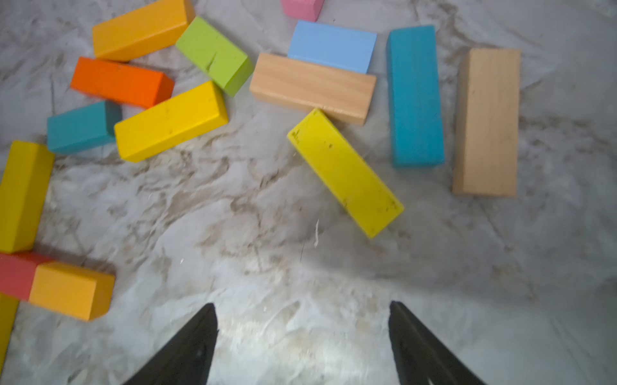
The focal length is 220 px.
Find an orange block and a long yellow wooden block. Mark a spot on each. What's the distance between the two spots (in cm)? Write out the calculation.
Orange block: pixel (123, 83), depth ≈ 18.2 cm
Long yellow wooden block: pixel (356, 186), depth ≈ 14.4 cm
Gap across the image ≈ 20.5 cm
Depth gap = 18.2 − 14.4 = 3.8 cm
Total distance = √(gap across the image² + depth gap²) = √(20.5² + 3.8²) = 20.8 cm
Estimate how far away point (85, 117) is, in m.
0.183
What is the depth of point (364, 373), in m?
0.145
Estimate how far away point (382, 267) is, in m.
0.150
